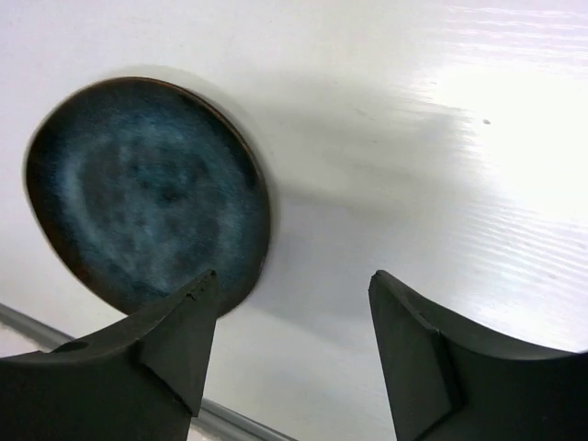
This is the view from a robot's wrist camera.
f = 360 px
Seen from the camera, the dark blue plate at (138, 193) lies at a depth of 25.0 centimeters.
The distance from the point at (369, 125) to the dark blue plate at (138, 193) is 16.3 centimeters.
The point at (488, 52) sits 17.1 centimeters from the camera.
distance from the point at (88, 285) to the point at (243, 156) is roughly 16.8 centimeters
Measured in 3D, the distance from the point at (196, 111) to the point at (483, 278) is 18.9 centimeters.
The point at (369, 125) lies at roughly 19.7 centimeters from the camera.
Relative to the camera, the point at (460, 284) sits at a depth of 19.9 centimeters.
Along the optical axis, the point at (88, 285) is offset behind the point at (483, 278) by 7.9 centimeters.
